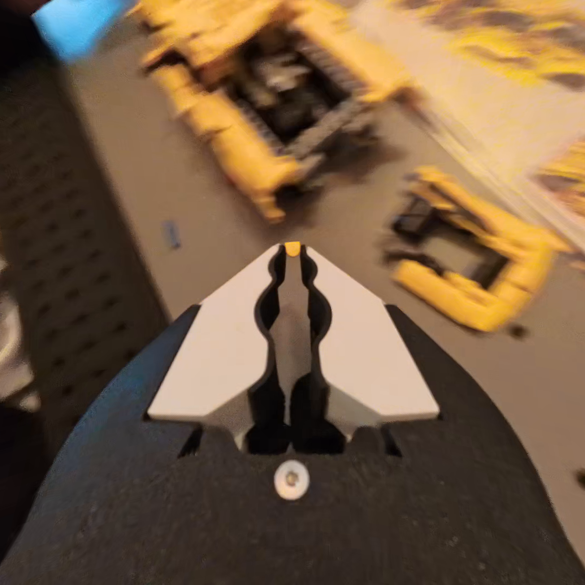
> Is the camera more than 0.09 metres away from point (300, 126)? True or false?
true
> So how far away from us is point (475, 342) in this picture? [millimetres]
171 millimetres
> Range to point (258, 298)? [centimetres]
10 centimetres
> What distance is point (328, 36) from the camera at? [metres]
0.17 metres
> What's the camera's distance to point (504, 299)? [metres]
0.16 metres
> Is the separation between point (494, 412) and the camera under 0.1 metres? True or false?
true
